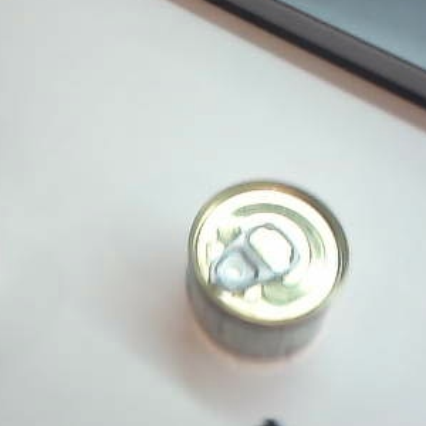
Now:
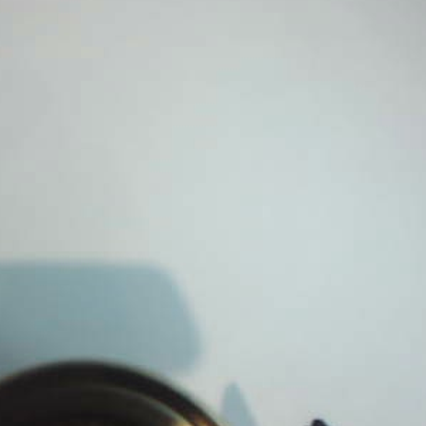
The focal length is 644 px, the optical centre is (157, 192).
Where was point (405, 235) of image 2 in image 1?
[81, 83]
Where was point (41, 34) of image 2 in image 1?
out of view
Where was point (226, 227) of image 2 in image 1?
out of view
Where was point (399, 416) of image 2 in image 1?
[86, 166]
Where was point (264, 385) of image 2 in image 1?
[7, 173]
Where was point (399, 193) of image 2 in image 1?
[76, 65]
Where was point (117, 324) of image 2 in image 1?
out of view
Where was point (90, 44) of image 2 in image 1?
out of view
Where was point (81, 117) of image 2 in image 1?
out of view
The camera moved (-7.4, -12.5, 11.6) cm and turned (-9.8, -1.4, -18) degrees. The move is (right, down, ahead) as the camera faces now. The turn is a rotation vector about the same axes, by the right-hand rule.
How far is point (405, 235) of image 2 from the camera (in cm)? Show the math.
Match in image 1: (81, 83)
Lens distortion: small
Without the rotation = (81, 83) rotated by (9.8, 1.4, 18) degrees = (150, -50)
Disparity in y = -50 - 235 = -285 px
Pixels from centre = -50 - 192 = -242 px
Depth = (focal length * move down - pixels from centre * move ahead) / disparity = (644 * (-12.5) - (-242) * 11.6) / (-285) = (-8050 - (-2807.2)) / (-285) = -5242.8 / (-285) = 18.4 cm
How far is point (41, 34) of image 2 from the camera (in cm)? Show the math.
Match in image 1: out of view, so can't triangulate
Depth ~ 20.1 cm
